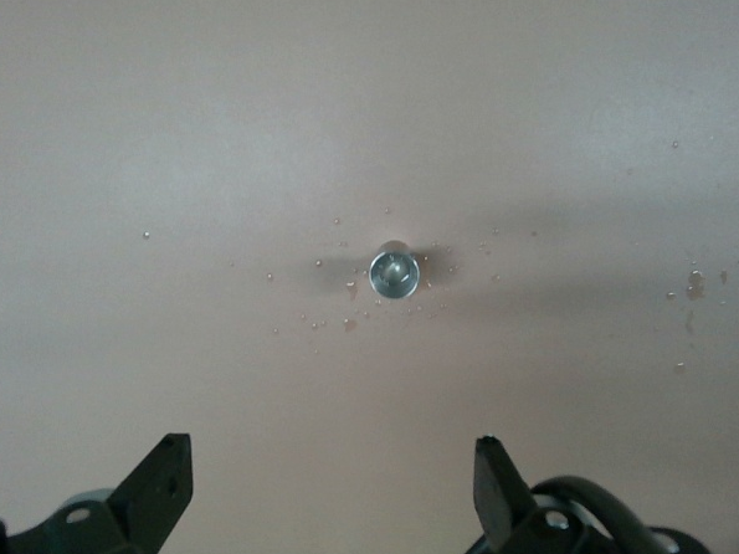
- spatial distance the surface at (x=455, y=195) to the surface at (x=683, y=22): 300 millimetres
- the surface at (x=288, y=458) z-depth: 633 millimetres
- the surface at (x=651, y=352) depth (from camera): 586 millimetres
